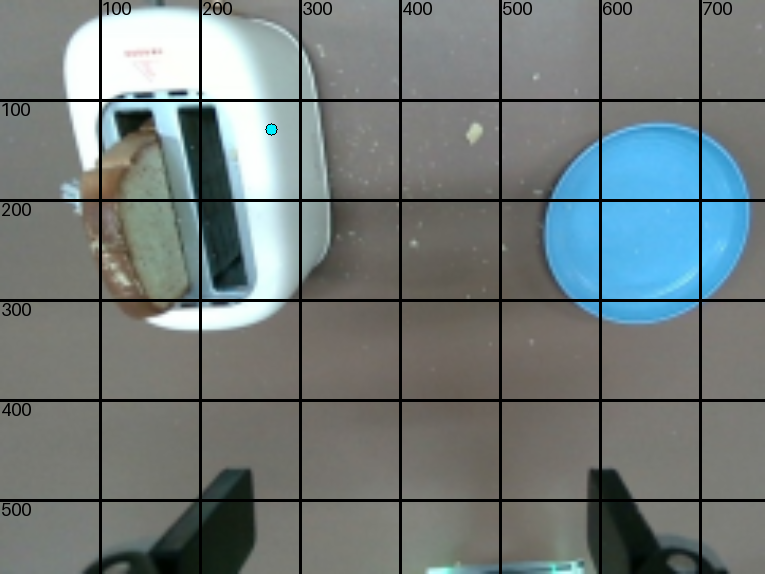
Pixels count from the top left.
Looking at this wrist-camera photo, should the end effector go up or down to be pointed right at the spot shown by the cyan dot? Up
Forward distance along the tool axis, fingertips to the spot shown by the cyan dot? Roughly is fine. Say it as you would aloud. Twenty-four centimetres
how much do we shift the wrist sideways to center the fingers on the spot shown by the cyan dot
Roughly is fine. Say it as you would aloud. Twelve centimetres to the left
